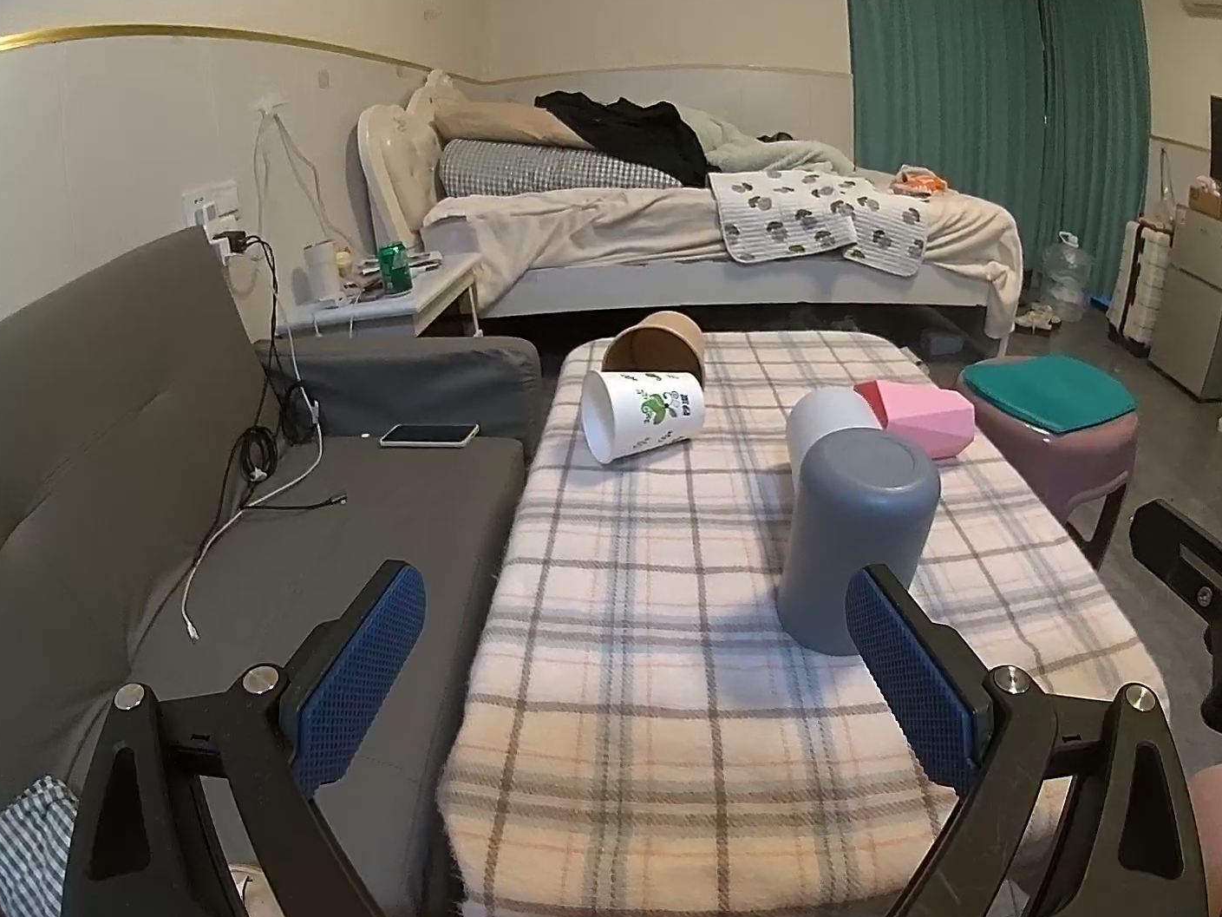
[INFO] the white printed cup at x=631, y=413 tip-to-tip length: 9.9 cm
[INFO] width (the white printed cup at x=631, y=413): 5.9 cm
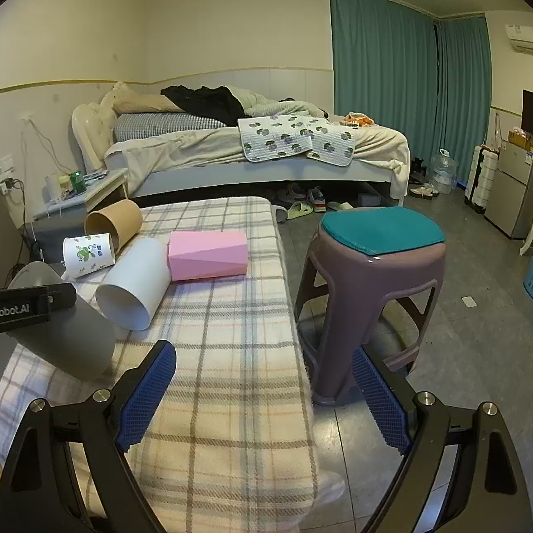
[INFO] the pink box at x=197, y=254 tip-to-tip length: 9.6 cm
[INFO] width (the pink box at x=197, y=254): 5.7 cm
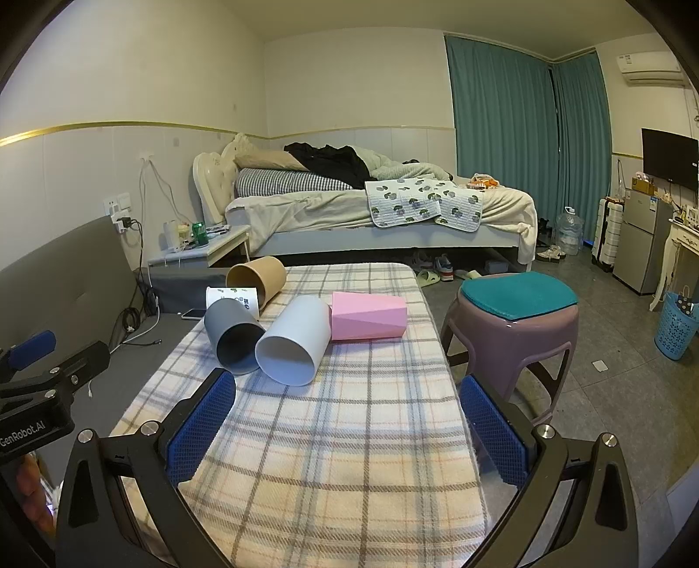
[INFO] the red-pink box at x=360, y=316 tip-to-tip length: 9.6 cm
